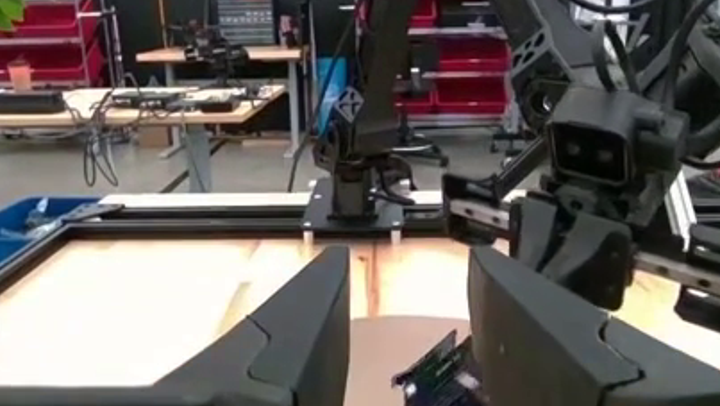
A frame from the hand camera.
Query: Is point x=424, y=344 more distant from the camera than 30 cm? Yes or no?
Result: Yes.
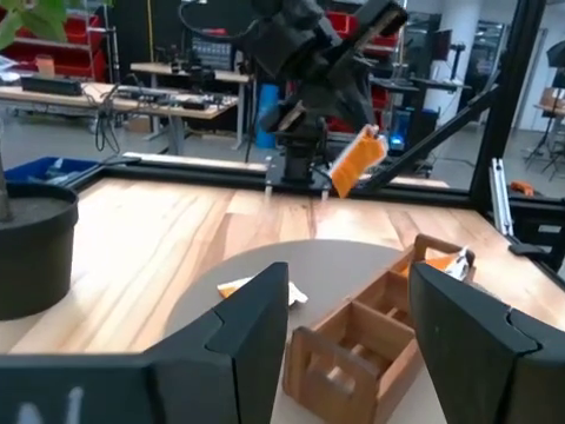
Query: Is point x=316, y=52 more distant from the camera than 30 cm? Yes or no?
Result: Yes.
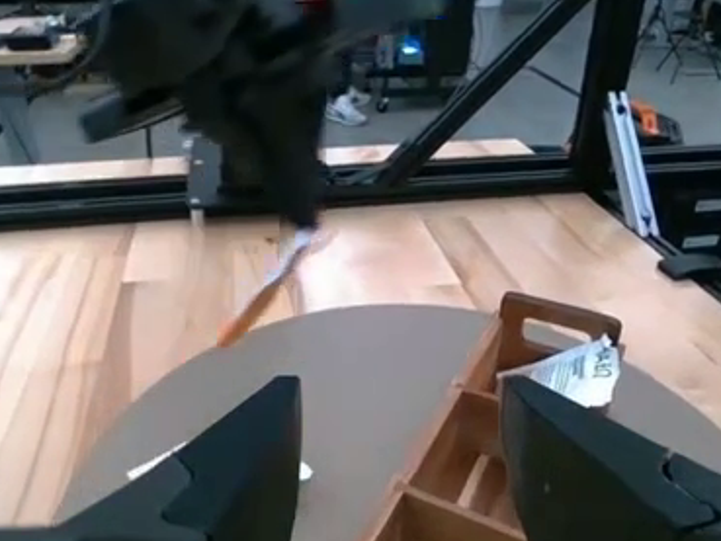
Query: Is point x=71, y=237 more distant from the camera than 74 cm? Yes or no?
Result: No.
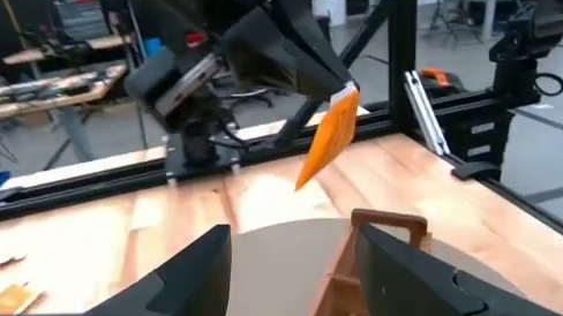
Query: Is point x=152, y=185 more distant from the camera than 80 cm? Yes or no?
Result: No.
